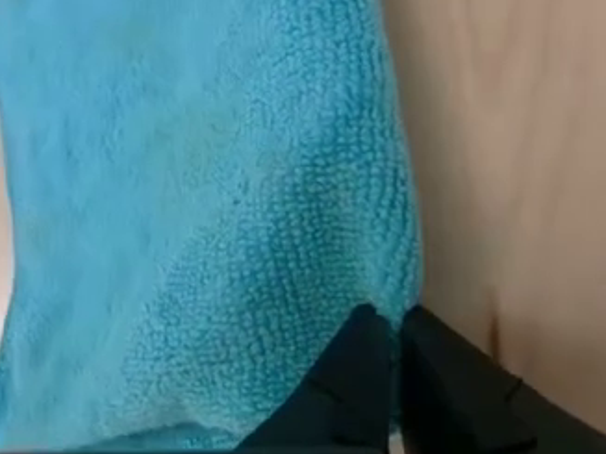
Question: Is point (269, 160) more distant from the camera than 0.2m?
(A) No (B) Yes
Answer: A

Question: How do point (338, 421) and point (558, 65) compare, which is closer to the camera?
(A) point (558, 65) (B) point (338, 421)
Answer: B

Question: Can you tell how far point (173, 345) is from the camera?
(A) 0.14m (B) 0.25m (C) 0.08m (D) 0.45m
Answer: A

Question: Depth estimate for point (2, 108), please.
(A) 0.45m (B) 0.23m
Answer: B

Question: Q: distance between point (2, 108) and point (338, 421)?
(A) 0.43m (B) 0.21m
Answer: B

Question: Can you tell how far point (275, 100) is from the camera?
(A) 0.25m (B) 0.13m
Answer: B

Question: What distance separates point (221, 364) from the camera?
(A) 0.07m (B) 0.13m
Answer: B

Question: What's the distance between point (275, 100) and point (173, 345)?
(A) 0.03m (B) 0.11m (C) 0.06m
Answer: C

